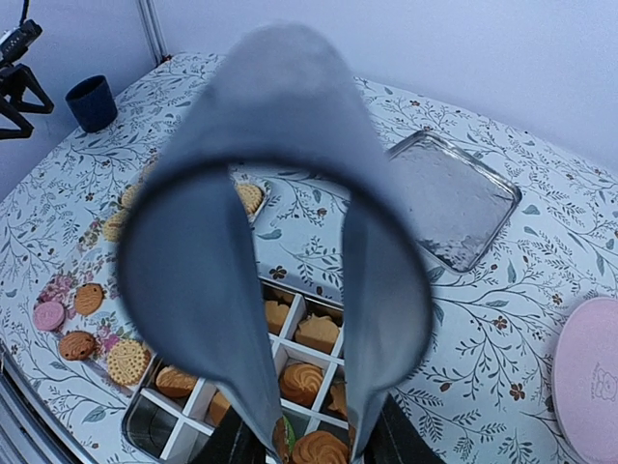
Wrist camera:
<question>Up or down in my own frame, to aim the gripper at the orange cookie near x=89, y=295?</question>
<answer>down</answer>
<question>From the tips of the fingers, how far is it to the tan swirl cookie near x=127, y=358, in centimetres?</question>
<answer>~26.5 cm</answer>
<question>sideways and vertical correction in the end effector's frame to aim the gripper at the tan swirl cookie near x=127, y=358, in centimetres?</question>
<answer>18.0 cm to the left, 14.3 cm down</answer>
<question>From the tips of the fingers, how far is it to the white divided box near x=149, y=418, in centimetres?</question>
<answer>~21.9 cm</answer>
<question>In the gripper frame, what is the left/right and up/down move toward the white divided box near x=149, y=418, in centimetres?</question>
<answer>13.8 cm to the left, 15.3 cm down</answer>
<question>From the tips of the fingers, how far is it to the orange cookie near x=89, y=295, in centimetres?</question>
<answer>~34.4 cm</answer>
